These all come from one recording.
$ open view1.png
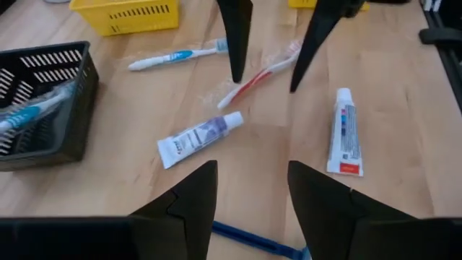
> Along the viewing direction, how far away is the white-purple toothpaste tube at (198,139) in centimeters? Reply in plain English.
The camera is separated from the white-purple toothpaste tube at (198,139) by 25.4 cm.
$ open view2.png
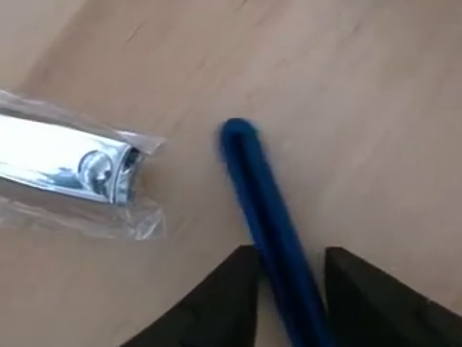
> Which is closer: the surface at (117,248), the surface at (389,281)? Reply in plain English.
Of the surface at (117,248) and the surface at (389,281), the shallower in depth is the surface at (389,281).
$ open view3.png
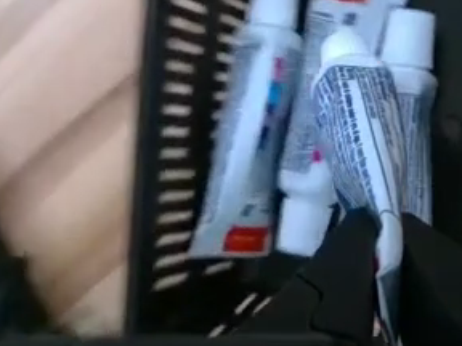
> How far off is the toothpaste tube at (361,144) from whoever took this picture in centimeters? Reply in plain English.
From the lens, the toothpaste tube at (361,144) is about 10.9 cm away.
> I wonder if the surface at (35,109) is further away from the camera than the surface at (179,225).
Yes
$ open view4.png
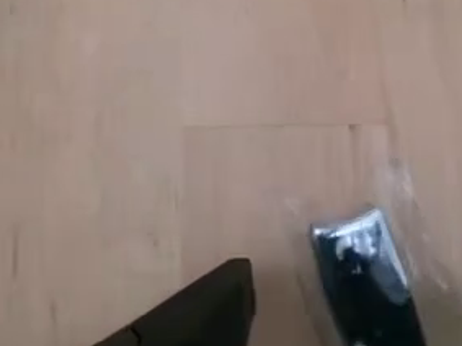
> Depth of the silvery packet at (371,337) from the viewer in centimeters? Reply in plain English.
The z-distance from the camera to the silvery packet at (371,337) is 9.3 cm.
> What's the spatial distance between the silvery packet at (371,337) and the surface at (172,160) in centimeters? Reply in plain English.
The 3D distance between the silvery packet at (371,337) and the surface at (172,160) comes to 5.4 cm.
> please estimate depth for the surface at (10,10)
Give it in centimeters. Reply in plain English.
The scene depth at the surface at (10,10) is 12.4 cm.
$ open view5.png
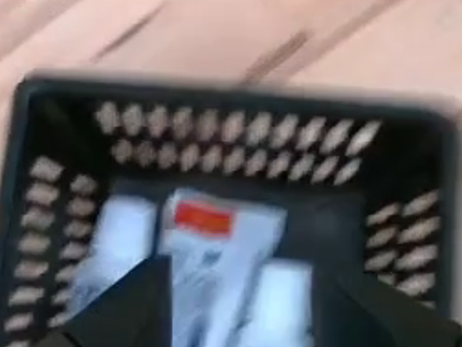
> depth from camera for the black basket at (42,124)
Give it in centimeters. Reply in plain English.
The image puts the black basket at (42,124) at a depth of 15.3 cm.
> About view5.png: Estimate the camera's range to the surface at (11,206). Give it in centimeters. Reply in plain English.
The surface at (11,206) is at a depth of 14.4 cm.
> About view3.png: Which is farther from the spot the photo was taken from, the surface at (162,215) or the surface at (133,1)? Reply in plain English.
Of the surface at (162,215) and the surface at (133,1), the one with the larger depth is the surface at (133,1).
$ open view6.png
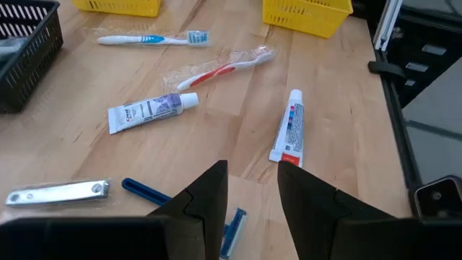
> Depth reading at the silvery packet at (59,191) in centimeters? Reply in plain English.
The silvery packet at (59,191) lies at roughly 19.6 cm from the camera.
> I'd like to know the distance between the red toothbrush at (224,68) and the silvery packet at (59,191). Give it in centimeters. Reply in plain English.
In the real scene, the red toothbrush at (224,68) and the silvery packet at (59,191) are separated by 22.9 cm, point to point.
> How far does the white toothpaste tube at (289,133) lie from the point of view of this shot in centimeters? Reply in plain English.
The white toothpaste tube at (289,133) is at a depth of 26.2 cm.
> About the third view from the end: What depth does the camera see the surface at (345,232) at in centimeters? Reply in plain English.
Looking through the camera, the surface at (345,232) is about 9.6 cm away.
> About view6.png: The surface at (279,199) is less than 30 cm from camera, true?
Yes
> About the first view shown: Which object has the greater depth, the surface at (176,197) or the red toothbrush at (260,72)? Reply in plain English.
Of the surface at (176,197) and the red toothbrush at (260,72), the one farther from the camera is the red toothbrush at (260,72).
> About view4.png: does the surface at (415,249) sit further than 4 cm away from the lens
Yes
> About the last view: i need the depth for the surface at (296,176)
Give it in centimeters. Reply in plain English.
The distance from the camera to the surface at (296,176) is 8.5 cm.
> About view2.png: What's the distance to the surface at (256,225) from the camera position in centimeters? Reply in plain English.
The z-distance from the camera to the surface at (256,225) is 10.7 cm.
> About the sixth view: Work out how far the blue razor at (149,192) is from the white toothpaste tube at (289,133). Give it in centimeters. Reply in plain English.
The direct distance between the blue razor at (149,192) and the white toothpaste tube at (289,133) works out to 15.6 cm.
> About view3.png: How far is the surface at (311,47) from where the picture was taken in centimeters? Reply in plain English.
The camera sees the surface at (311,47) at a depth of 17.6 cm.
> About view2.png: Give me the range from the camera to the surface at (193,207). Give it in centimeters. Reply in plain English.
Judging by eye, the surface at (193,207) is 11.1 cm from the camera.
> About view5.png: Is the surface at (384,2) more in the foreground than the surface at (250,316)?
No
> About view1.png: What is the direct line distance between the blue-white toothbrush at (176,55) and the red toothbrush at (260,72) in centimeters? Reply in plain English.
The distance separating the blue-white toothbrush at (176,55) and the red toothbrush at (260,72) is roughly 12.1 cm.
